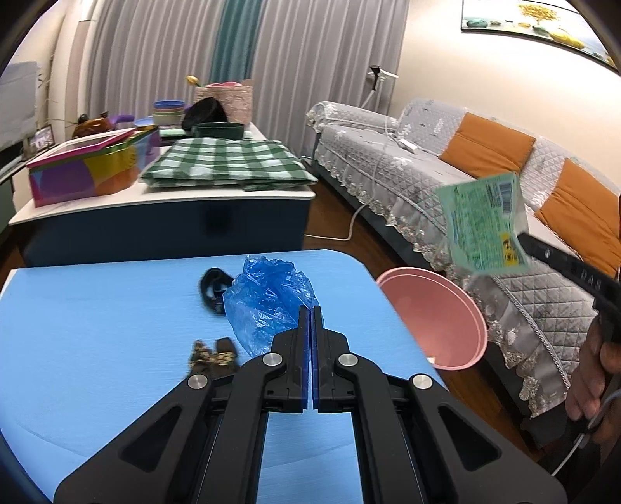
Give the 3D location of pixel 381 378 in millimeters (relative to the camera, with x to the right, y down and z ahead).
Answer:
(23, 41, 67)

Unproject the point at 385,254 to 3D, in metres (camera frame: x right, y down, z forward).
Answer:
(0.326, 0.007, 1.011)

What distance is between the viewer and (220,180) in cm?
30.6

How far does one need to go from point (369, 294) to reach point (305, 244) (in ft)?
2.115

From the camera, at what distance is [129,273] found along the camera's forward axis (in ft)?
0.905

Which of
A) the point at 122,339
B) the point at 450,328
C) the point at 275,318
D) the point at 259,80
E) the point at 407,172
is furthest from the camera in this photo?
the point at 259,80

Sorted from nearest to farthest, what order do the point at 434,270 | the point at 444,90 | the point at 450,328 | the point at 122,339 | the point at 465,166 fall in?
the point at 122,339 < the point at 450,328 < the point at 434,270 < the point at 465,166 < the point at 444,90

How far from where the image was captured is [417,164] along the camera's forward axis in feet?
2.668

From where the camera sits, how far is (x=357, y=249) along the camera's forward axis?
1005 millimetres

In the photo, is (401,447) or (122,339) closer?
(401,447)

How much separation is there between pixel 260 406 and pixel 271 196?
0.294 metres

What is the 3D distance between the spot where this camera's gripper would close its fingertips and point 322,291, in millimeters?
199

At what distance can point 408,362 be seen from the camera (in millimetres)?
250

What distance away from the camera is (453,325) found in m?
0.441

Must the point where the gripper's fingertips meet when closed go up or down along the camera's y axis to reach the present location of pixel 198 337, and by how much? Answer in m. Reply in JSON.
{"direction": "down", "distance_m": 0.059}

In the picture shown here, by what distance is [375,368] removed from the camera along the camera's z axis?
7.2 cm

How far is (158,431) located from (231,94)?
86.4cm

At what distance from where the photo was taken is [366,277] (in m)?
0.371

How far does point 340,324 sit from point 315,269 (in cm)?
10.5

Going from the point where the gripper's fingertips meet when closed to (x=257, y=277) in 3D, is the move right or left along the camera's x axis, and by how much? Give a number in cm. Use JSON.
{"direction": "left", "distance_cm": 3.3}

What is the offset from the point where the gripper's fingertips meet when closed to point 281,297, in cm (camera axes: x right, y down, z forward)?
(-1.8, -0.8, 1.3)

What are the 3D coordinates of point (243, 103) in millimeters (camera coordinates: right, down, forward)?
(-233, -517, 684)

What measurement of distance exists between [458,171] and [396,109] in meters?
1.313

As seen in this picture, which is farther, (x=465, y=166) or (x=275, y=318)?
(x=465, y=166)

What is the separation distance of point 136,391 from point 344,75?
96.15 inches

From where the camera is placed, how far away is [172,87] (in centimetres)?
132.7

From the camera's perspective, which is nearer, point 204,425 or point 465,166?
point 204,425
